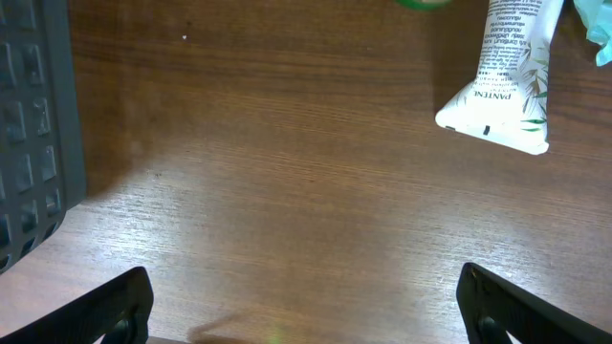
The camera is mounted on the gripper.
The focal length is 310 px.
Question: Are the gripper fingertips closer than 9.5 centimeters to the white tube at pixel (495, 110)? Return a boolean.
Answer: False

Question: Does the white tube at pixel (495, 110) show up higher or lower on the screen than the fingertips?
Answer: Higher

